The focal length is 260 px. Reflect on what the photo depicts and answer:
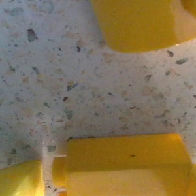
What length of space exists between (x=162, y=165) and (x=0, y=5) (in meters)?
0.065

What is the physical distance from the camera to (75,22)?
70 millimetres

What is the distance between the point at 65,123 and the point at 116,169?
2.3cm

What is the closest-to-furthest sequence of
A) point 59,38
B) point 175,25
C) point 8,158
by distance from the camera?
point 175,25, point 59,38, point 8,158

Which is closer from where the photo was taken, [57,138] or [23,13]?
[23,13]

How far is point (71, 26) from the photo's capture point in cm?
7.0

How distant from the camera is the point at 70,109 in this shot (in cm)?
8.3

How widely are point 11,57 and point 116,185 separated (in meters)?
0.050

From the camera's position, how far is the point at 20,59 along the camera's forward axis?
0.075 meters

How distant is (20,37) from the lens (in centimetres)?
7.2

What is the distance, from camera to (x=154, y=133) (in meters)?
0.089

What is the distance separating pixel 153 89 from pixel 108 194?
36 mm

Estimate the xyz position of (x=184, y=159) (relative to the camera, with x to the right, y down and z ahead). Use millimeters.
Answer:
(26, 19, 78)

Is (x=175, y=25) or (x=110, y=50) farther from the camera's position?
(x=110, y=50)

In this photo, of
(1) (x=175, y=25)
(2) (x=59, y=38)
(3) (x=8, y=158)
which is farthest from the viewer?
(3) (x=8, y=158)

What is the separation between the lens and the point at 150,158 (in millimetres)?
79

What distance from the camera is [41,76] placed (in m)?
0.077

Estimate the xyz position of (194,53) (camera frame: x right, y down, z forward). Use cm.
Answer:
(2.9, -1.4, 7.5)

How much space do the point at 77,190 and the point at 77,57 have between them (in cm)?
4.1

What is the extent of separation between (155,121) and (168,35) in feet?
0.131

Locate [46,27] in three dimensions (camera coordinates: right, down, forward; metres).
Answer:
(-0.014, -0.020, 0.070)

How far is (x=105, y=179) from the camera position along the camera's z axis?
7.8cm
